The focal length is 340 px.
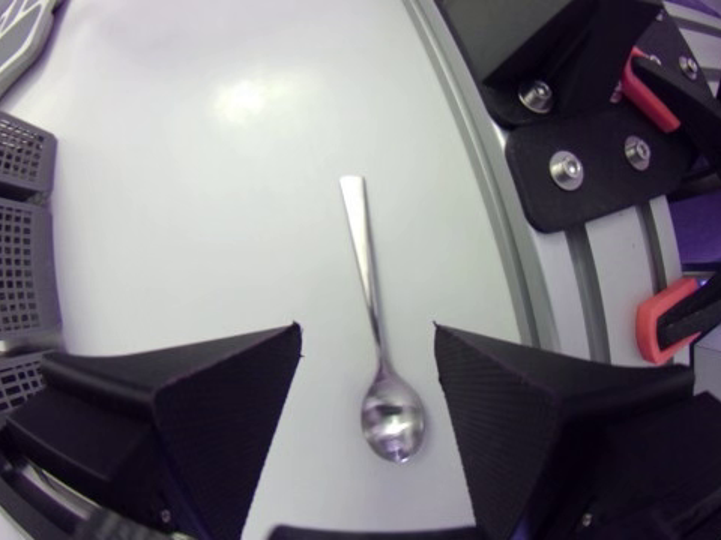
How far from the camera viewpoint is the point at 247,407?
7.0 cm

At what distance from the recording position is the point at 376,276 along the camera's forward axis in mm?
153

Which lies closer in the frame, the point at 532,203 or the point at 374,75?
the point at 532,203

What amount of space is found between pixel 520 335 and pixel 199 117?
20.1 centimetres

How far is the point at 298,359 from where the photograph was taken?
10.4cm

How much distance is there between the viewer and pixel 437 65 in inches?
5.54

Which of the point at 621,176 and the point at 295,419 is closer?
the point at 621,176

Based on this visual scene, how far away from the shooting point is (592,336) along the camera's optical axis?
111 mm

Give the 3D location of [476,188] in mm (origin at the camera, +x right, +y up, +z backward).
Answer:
(54, 38, -149)

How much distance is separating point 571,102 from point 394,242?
0.315ft

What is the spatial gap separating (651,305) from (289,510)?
210 millimetres

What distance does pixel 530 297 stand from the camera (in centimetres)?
12.2

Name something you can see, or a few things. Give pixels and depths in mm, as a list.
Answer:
- spoon (371, 302): 153 mm
- table (212, 167): 158 mm

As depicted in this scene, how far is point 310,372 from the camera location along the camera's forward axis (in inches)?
6.14

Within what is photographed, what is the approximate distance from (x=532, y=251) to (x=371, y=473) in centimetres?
13.3

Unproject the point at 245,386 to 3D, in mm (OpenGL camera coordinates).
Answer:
(-25, -26, -69)

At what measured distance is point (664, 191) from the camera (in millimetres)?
97
